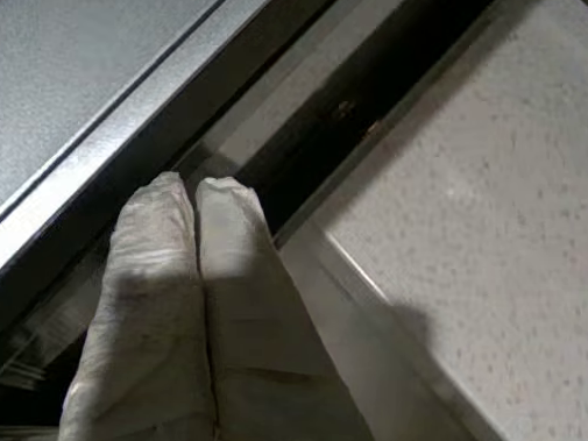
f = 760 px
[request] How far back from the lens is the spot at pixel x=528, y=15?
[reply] 44.4 centimetres
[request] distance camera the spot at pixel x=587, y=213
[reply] 42.1 centimetres
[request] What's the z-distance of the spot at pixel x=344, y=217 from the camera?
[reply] 40.6 centimetres
